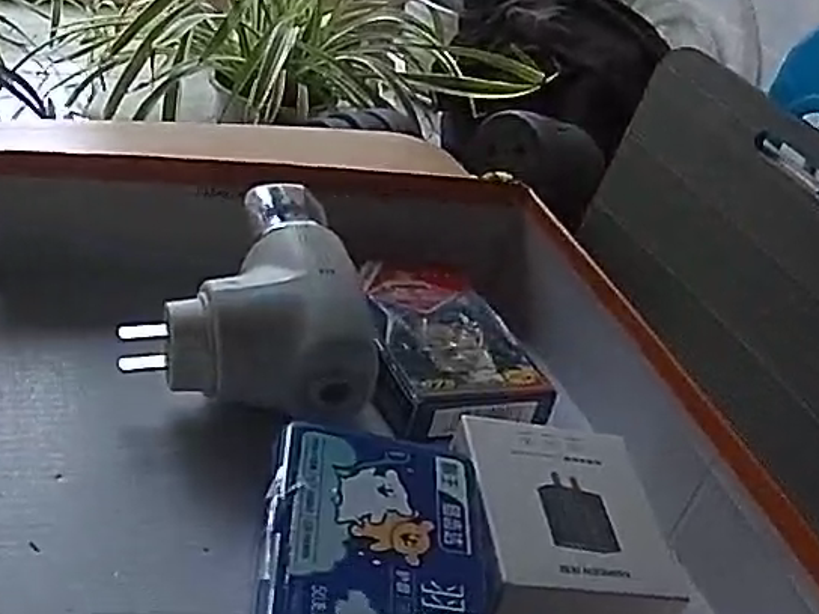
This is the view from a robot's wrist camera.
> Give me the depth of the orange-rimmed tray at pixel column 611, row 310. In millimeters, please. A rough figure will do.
386 millimeters
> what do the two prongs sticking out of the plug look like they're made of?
shiny metal
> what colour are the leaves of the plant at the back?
they're green with pale, creamy stripes.
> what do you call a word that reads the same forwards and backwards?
it's called a palindrome.
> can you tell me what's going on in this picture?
a shallow open box holds a pale plug-in device and a few small packages, with a leafy plant and some dark items behind it.
